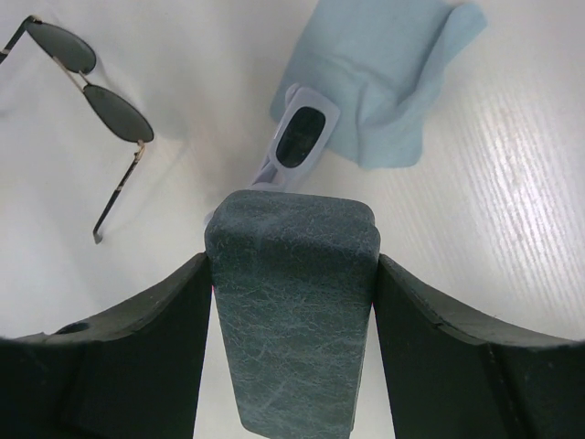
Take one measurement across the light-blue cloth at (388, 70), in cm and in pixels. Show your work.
Actual span: about 11.4 cm
Endpoints: (305, 28), (438, 95)
Apparent span = sqrt((438 - 305)^2 + (95 - 28)^2) = 149 px
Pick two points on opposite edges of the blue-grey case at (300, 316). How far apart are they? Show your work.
Actual span: about 6.4 cm
Endpoints: (217, 312), (368, 321)
Apparent span = sqrt((368 - 217)^2 + (321 - 312)^2) = 151 px
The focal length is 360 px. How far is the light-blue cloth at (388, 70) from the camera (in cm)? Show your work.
Depth = focal length * actual span / apparent span = 360 * 11.4 / 149 = 27.5 cm
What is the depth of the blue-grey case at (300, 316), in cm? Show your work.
Depth = focal length * actual span / apparent span = 360 * 6.4 / 151 = 15.3 cm
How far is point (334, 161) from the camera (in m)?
0.295
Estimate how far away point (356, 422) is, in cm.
35.2
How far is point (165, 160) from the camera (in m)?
0.345
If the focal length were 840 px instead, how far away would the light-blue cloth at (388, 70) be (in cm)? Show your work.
Depth = focal length * actual span / apparent span = 840 * 11.4 / 149 = 64.3 cm
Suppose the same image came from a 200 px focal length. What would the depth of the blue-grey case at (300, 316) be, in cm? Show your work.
Depth = focal length * actual span / apparent span = 200 * 6.4 / 151 = 8.5 cm
